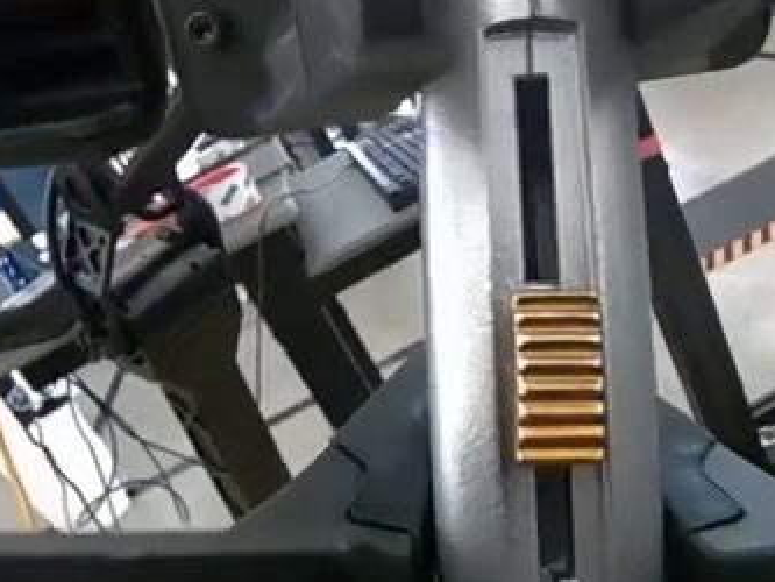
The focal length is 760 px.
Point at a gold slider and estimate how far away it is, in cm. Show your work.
Location: (557, 315)
Edges: (556, 293), (562, 465)
Size in the image = sqrt((562 - 556)^2 + (465 - 293)^2) = 172 px
Physical size: about 1.4 cm
Distance = focal length * physical size / size in the image = 760 * 1.4 / 172 = 6.2 cm
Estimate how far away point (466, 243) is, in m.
0.065
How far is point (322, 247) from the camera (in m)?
1.054
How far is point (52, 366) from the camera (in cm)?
97.4
